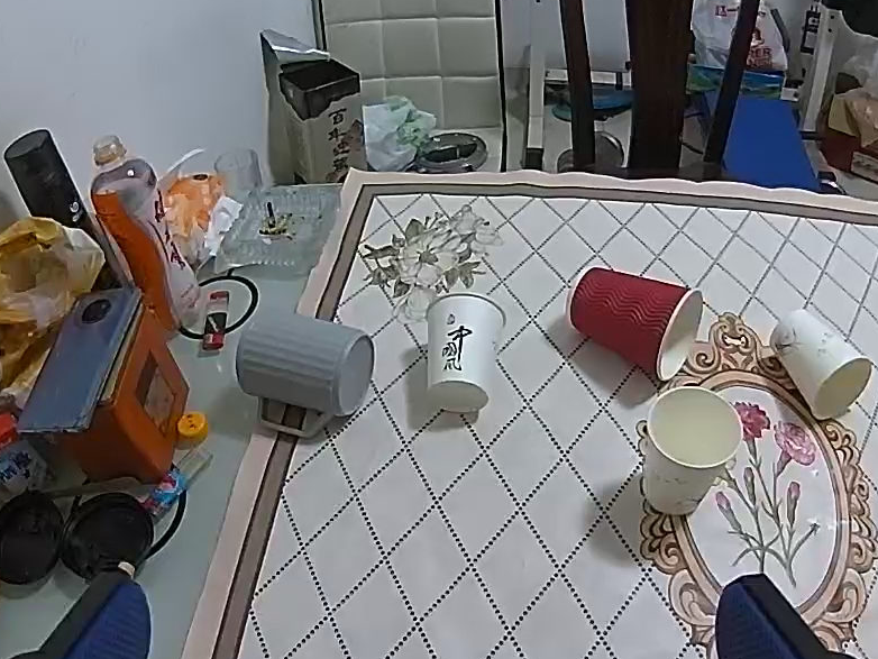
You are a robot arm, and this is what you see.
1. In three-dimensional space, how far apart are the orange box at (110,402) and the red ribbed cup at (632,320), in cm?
45.3cm.
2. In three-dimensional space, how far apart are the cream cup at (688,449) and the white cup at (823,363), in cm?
18.9cm.
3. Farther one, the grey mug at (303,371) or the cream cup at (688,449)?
The grey mug.
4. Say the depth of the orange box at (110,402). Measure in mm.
517mm.
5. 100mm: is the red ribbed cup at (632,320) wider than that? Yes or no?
No.
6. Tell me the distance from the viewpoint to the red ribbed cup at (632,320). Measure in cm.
59.6cm.
